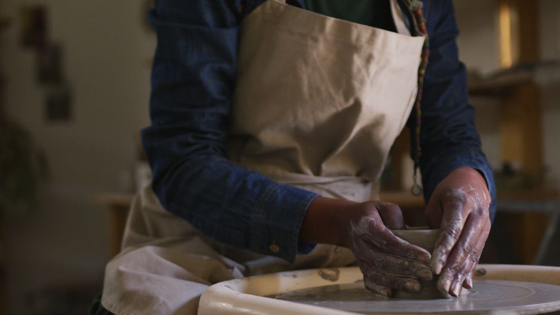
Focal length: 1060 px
* **the pottery wheel z-depth:** 116 centimetres
* **the spot at (408, 26)/the wet clay pot closer to camera:** the wet clay pot
* **the spot at (271, 89) depth estimate:** 146 centimetres
* **3D distance between the pottery wheel located at (446, 306) and the wet clay pot located at (428, 245):** 11 centimetres
* **real distance the spot at (214, 183) to the spot at (227, 69):** 17 centimetres
* **sensor-to-spot at (227, 69) distance:** 145 centimetres
